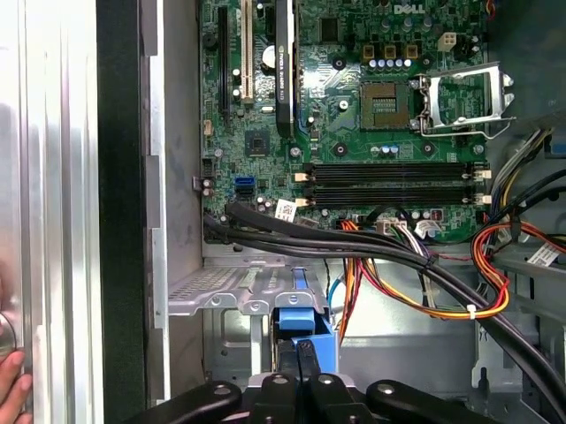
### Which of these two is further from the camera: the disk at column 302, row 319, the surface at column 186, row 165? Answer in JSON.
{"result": "surface at column 186, row 165"}

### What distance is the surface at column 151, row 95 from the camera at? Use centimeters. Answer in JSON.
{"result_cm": 15.3}

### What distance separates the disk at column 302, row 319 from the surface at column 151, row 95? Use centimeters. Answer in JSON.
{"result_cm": 12.0}

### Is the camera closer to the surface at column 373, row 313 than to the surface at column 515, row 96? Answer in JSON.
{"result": false}

